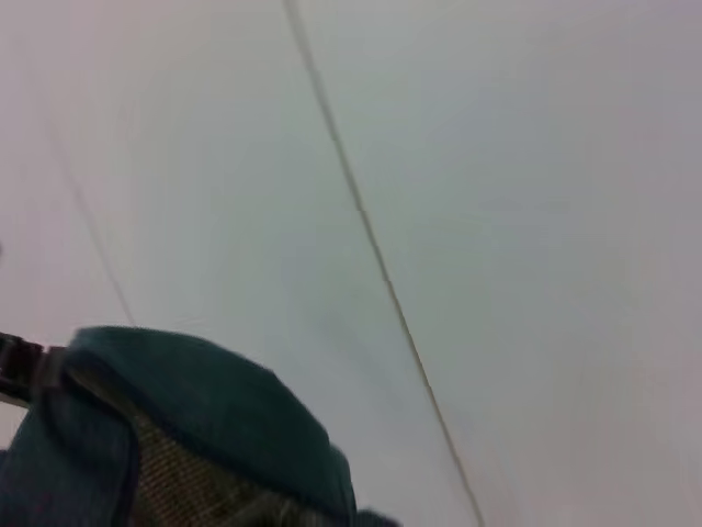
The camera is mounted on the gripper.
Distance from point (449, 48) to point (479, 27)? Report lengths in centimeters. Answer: About 2.4 cm.
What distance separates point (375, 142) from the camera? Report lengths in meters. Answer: 0.476 m from the camera.
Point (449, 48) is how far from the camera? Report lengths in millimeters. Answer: Estimated at 423 mm.
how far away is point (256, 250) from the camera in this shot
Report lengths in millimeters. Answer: The camera is 586 mm from point (256, 250).
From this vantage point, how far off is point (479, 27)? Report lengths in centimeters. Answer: Roughly 40.7 cm.
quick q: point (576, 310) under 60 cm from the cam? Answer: yes
